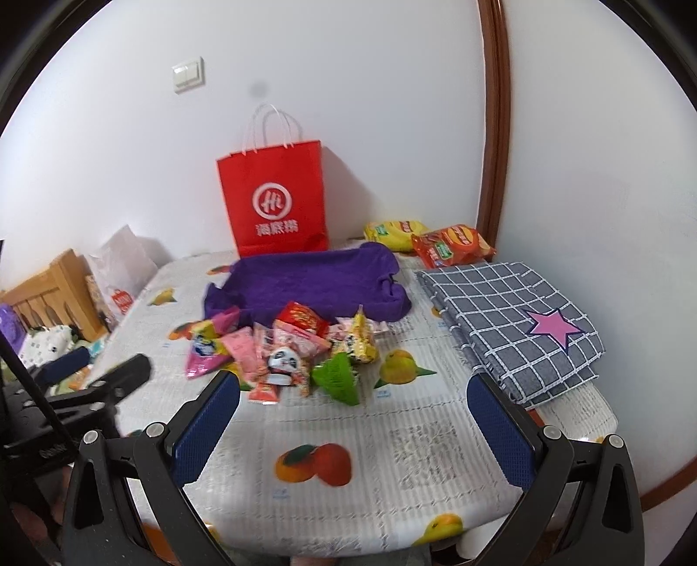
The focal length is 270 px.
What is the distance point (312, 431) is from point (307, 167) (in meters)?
0.489

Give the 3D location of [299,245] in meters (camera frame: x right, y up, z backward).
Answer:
(-0.128, 0.121, -0.619)

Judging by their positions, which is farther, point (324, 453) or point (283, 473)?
point (324, 453)

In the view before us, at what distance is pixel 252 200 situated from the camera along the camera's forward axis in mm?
536

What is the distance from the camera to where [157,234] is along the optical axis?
2.112 ft

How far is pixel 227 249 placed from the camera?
716mm

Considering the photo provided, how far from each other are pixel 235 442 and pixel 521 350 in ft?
1.274

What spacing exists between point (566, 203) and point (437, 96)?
413mm

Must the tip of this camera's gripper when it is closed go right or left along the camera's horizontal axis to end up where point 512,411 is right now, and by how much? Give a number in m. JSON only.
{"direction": "right", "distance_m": 0.055}

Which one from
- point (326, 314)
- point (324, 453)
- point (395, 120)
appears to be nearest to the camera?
point (324, 453)

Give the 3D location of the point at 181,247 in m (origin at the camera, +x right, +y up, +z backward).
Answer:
(-0.525, 0.149, -0.687)

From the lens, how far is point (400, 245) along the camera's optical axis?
25.09 inches

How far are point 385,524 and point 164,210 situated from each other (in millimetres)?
859

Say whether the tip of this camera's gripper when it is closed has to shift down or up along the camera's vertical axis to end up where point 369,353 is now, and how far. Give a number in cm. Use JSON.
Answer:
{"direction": "down", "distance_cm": 2.8}

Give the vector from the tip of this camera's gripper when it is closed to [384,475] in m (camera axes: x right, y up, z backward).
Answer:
(0.030, -0.148, -0.102)

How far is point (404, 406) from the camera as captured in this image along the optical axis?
0.987ft

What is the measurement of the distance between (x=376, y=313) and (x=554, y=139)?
554 millimetres

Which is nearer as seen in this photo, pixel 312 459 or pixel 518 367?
pixel 312 459

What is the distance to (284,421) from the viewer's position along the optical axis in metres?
0.287

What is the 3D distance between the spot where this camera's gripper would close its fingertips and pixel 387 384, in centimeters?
21.9

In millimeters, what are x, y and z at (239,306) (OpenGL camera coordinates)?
(-213, -19, -469)

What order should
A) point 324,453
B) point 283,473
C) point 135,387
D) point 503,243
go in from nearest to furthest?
point 135,387
point 283,473
point 324,453
point 503,243

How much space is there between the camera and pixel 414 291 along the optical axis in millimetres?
507

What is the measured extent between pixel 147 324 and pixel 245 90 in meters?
0.582

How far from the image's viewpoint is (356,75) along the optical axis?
0.483 m

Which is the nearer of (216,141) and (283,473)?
(283,473)

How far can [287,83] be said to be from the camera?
47.5cm
